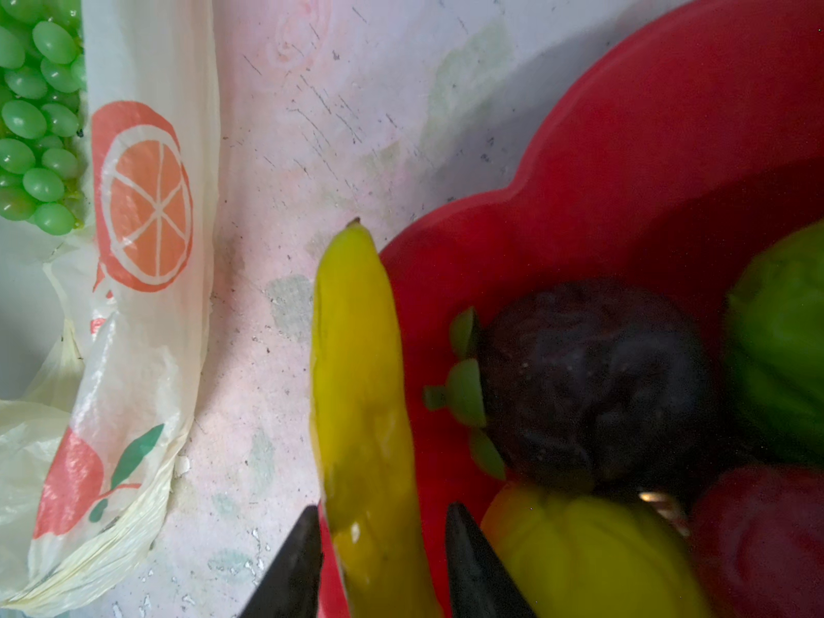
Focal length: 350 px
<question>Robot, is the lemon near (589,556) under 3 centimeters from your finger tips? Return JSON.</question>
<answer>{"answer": false}</answer>
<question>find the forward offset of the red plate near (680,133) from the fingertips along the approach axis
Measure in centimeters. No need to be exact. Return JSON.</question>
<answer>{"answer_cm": 4}</answer>
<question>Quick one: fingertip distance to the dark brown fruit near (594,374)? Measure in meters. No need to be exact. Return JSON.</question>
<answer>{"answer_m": 0.06}</answer>
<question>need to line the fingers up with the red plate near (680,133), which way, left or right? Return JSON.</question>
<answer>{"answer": "right"}</answer>
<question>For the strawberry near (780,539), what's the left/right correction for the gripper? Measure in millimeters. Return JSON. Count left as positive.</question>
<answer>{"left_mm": -76}</answer>
